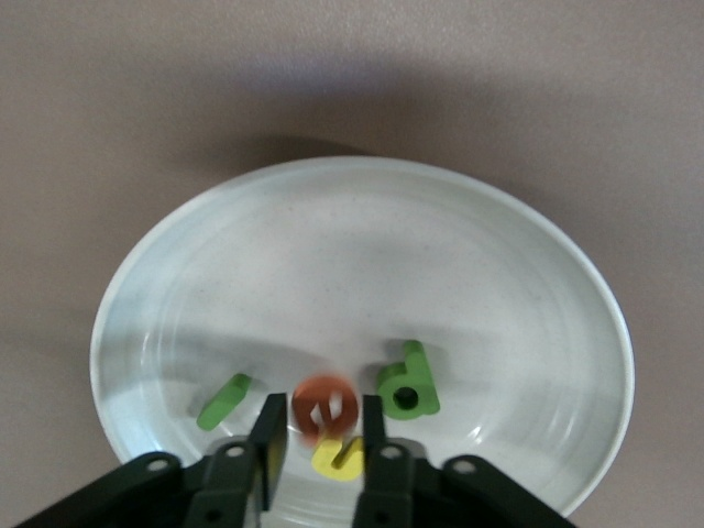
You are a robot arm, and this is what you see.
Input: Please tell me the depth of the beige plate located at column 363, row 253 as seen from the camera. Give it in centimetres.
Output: 15.3 cm
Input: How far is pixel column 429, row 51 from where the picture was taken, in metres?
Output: 0.128 m
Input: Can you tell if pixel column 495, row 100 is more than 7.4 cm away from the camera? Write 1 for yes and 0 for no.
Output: 1
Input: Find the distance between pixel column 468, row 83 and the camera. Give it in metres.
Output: 0.131 m
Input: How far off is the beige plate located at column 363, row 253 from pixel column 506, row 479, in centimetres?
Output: 8.2 cm
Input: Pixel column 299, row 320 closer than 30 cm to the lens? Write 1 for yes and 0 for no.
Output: 1
